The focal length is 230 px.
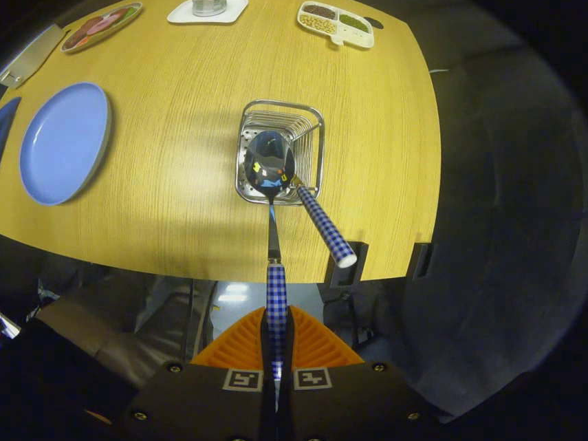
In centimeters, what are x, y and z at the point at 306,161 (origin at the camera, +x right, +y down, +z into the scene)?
(1.7, -9.2, 29.6)

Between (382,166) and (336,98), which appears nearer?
(336,98)

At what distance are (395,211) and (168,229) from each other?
1.140 ft

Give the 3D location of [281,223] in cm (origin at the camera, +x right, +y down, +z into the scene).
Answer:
(-1.7, 0.5, 30.4)

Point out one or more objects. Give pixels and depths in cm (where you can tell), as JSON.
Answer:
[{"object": "white coaster", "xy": [230, 12]}, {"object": "divided snack tray", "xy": [335, 23]}, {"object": "wire cutlery holder", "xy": [311, 117]}, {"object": "spoon", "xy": [270, 166], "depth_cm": 16.2}, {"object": "fork", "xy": [326, 226]}, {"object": "blue plate", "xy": [64, 143]}]

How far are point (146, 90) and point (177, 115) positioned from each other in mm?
81

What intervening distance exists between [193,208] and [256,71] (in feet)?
0.80

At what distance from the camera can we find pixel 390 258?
0.36 metres

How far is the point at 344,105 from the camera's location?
29.8cm

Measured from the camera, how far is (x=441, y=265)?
1.433 ft

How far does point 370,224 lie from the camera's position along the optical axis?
1.116 ft

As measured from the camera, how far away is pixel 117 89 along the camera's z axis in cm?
20.0

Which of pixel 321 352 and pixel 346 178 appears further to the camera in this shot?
pixel 346 178

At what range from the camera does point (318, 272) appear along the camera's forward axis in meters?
0.33

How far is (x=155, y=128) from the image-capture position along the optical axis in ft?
0.78

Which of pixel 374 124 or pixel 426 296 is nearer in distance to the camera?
pixel 374 124

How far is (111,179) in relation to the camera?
0.23m

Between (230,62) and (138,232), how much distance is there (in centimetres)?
31.2
